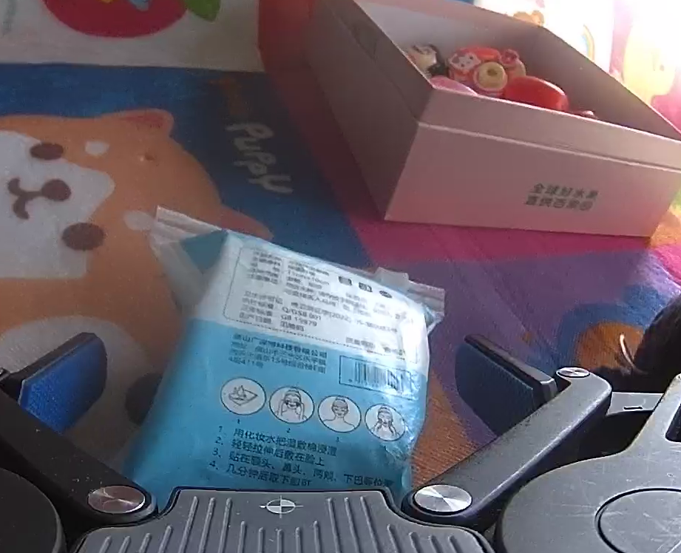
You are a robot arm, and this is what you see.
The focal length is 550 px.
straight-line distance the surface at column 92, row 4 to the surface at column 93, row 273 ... 23.6 cm
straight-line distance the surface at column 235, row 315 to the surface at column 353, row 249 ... 11.0 cm
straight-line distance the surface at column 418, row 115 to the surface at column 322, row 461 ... 16.0 cm
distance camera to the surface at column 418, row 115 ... 22.3 cm
